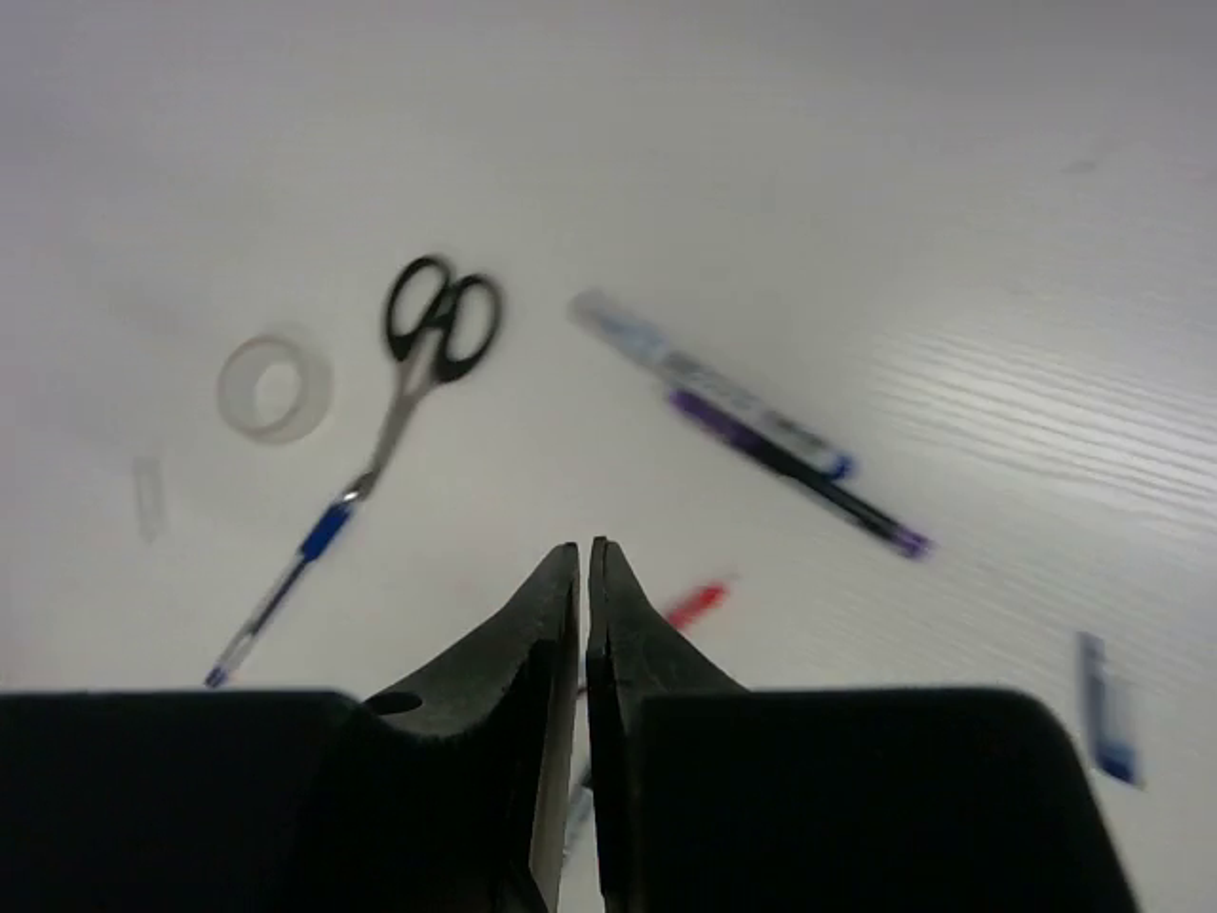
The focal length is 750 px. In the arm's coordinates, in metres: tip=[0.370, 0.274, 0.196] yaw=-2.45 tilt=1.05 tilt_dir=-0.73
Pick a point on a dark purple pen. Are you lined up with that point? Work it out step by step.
Dark purple pen: at (733, 432)
Spot straight below the gripper: (707, 569)
Offset right in the picture ≈ 0.013 m
Offset up in the picture ≈ 0.054 m
Picture right, in the arm's axes = (cos(yaw), sin(yaw)) = (cos(-2.45), sin(-2.45)) = (-0.770, -0.638)
Picture up, in the arm's axes = (-sin(yaw), cos(yaw)) = (0.638, -0.770)
Move = offset right · picture right + offset up · picture up = 0.013 · (-0.770, -0.638) + 0.054 · (0.638, -0.770) = (0.024, -0.050) m
Goal = tip + move = (0.370, 0.274) + (0.024, -0.050) = (0.394, 0.224) m
Length of the move = √(0.024² + (-0.050)²) = 0.055 m
Lined up (within 0.02 m)? 0.055 ≥ 0.02, so no
